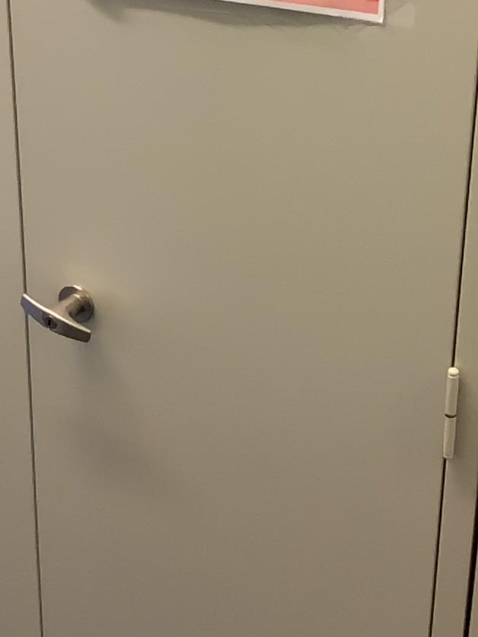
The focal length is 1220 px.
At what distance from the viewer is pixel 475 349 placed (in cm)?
106

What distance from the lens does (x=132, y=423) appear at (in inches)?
51.3

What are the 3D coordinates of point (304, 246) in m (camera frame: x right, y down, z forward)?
(0.06, -0.06, 1.10)

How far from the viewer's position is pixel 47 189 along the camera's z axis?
1.22 meters

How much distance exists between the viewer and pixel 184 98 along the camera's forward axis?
1.10 metres

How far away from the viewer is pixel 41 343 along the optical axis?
1.32 m

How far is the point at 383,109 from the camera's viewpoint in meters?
1.01

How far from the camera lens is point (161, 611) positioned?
1.40 meters

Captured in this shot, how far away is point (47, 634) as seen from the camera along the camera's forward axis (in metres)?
1.52

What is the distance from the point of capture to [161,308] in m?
1.22
